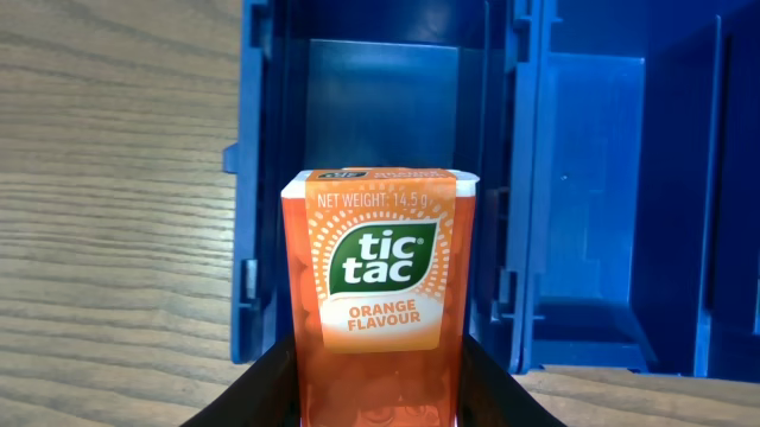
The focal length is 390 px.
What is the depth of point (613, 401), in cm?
21.1
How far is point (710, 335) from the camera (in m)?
0.164
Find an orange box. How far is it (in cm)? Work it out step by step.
Location: (378, 221)
Endpoints: (292, 297), (464, 297)
Size in pixels = 464 - 292 = 172 px
Actual size ≈ 3.5 cm
Depth = focal length * actual size / size in pixels = 390 * 3.5 / 172 = 7.9 cm
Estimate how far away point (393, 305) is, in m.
0.079
